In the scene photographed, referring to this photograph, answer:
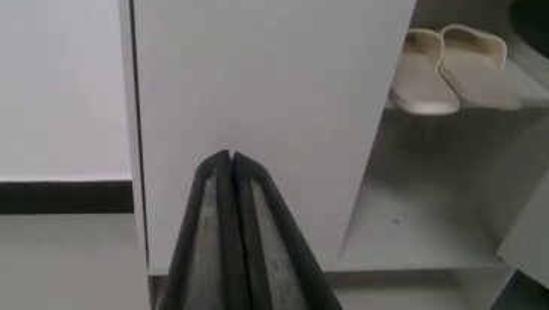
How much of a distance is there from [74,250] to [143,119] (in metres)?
0.406

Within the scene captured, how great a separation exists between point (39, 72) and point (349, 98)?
0.435 metres

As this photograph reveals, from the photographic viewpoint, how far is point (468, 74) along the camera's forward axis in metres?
0.592

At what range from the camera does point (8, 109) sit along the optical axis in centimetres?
67.3

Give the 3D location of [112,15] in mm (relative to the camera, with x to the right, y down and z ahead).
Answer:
(-210, -180, 627)

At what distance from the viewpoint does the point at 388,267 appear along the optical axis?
63.6 centimetres

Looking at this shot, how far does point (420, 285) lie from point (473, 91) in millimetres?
327

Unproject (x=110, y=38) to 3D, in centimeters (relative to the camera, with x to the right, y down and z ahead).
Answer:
(-21.8, -15.5, 64.3)

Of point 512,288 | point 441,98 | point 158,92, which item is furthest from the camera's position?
point 512,288

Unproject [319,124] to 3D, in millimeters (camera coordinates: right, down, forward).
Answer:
(40, -28, 479)

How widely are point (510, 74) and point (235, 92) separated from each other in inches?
14.35

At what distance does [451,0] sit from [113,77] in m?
0.467

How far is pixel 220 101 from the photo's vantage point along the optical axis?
0.440 metres

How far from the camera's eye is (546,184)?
58.4cm

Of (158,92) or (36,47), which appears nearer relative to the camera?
(158,92)

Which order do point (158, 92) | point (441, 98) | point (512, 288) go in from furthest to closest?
point (512, 288) → point (441, 98) → point (158, 92)

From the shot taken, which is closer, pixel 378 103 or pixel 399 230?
pixel 378 103

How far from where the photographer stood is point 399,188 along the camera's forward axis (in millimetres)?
753

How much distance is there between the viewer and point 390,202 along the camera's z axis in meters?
0.729

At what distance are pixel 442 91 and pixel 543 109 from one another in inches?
5.43

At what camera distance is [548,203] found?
0.593 m

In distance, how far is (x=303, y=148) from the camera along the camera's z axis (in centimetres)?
49.0

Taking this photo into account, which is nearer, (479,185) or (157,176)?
(157,176)
